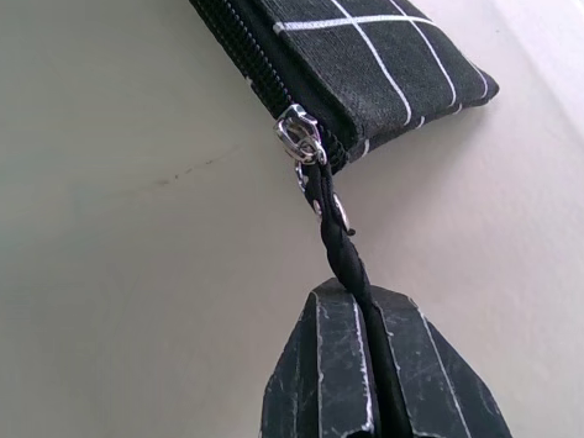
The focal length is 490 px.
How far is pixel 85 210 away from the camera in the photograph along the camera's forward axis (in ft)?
0.438

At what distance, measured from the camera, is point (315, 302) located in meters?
0.080

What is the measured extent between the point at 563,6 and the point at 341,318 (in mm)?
185

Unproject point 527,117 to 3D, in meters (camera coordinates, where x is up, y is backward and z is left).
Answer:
(0.036, -0.170, -0.084)

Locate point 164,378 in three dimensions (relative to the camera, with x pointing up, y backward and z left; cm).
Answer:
(-3.8, -11.6, 3.0)

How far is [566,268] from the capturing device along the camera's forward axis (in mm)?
148

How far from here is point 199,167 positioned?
13.7 cm

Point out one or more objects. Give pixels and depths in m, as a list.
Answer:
- metal slider (299, 137): 0.101 m
- zipper pull strap (340, 248): 0.089 m

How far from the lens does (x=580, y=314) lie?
142 millimetres

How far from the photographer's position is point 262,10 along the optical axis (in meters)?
0.107

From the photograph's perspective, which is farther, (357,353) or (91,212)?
(91,212)

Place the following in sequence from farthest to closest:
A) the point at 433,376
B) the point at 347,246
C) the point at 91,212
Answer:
the point at 91,212 → the point at 347,246 → the point at 433,376

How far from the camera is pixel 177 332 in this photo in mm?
120

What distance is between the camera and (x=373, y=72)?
115 mm

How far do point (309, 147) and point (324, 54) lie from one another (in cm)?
2.2

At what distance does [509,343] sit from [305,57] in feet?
0.316

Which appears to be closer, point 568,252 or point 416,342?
point 416,342
